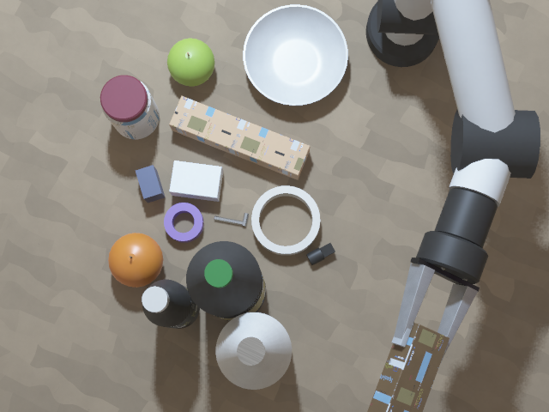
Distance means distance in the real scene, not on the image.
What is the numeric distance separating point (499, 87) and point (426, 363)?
0.33m

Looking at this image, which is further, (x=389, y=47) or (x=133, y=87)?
(x=389, y=47)

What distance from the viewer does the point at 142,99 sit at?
3.906ft

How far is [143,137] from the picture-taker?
128.6 cm

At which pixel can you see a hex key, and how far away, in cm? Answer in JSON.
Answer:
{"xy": [232, 221], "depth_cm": 126.6}

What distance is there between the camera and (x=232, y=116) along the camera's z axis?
1.26 m

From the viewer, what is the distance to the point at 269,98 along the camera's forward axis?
1264 mm

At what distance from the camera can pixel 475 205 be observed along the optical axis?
39.85 inches

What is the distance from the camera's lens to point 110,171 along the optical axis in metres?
1.29

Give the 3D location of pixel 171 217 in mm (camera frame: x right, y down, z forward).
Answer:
(-148, 17, 1255)

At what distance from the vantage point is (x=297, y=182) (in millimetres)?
1280

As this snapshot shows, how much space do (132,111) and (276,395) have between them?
44.1 centimetres

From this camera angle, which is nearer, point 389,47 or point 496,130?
point 496,130

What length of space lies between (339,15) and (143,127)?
34.1 centimetres

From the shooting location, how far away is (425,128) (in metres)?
1.29

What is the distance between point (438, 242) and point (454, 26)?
0.24 metres

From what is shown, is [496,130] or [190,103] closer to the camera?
[496,130]

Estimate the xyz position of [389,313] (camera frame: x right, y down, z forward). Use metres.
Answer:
(0.164, 0.153, 1.248)
